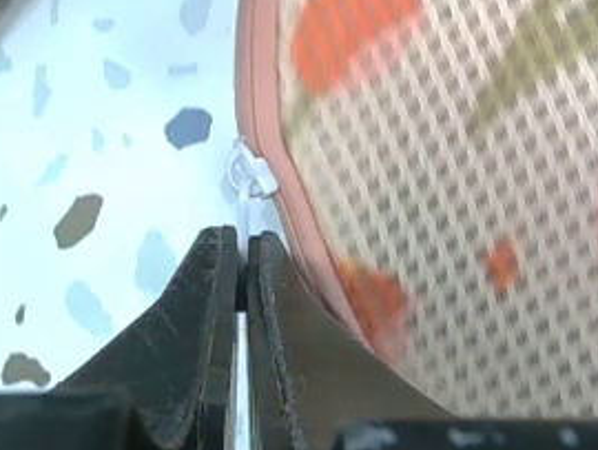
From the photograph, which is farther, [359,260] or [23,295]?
[23,295]

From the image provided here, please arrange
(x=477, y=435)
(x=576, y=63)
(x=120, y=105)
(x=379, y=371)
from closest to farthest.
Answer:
(x=477, y=435), (x=379, y=371), (x=576, y=63), (x=120, y=105)

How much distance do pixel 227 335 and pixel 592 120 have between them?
0.06 meters

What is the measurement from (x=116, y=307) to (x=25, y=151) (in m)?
0.07

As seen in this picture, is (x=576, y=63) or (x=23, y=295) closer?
(x=576, y=63)

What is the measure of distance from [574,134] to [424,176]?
0.87 inches

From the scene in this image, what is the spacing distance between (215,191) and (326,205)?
0.11 meters

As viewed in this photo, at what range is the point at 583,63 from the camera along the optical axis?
4.86 inches

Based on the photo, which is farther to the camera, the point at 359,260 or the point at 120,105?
the point at 120,105

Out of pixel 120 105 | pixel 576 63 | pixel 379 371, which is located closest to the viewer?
pixel 379 371

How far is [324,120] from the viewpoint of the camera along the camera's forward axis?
13.5 centimetres

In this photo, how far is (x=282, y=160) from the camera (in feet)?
0.44

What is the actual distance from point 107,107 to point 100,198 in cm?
2.8

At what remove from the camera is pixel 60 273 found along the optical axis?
25.9 centimetres

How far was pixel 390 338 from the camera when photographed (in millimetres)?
134

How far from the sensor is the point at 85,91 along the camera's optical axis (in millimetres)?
267

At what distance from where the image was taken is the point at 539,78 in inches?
4.93

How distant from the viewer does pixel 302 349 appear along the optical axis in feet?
0.31

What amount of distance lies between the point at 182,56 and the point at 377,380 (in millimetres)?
182

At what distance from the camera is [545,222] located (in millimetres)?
125

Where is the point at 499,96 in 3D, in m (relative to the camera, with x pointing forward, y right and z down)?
(0.127, 0.029, -0.019)

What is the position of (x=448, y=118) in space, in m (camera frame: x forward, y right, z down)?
(0.129, 0.022, -0.016)

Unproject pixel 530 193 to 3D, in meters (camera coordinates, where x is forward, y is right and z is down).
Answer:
(0.126, 0.033, -0.005)
